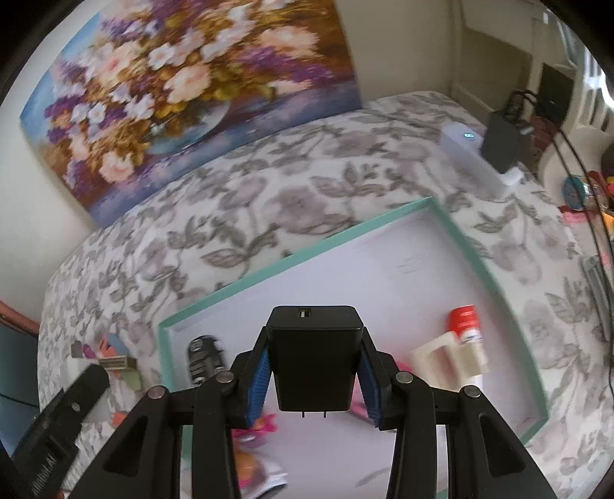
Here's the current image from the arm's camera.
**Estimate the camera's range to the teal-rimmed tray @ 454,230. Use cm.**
17.6

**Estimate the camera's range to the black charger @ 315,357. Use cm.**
9.9

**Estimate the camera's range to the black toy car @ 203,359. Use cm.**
17.6

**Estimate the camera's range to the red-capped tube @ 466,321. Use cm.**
14.6

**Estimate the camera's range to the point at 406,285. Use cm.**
18.9

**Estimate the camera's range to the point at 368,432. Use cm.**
14.7

